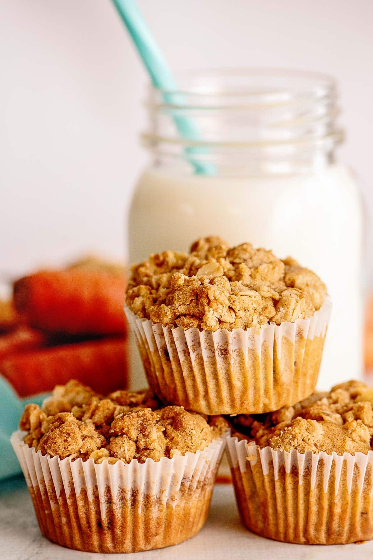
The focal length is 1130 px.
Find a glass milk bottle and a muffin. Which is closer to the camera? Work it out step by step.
Glass milk bottle: pixel (258, 187), depth ≈ 42.6 cm
Muffin: pixel (117, 469), depth ≈ 33.8 cm
Depths: 33.8 < 42.6
Closer to the camera: muffin
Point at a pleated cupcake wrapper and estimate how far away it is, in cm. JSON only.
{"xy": [119, 498], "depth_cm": 34.5}
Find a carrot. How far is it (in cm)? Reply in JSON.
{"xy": [72, 301], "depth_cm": 54.8}
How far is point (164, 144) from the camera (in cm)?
44.7
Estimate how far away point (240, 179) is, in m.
0.430
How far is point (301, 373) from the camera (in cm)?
36.4
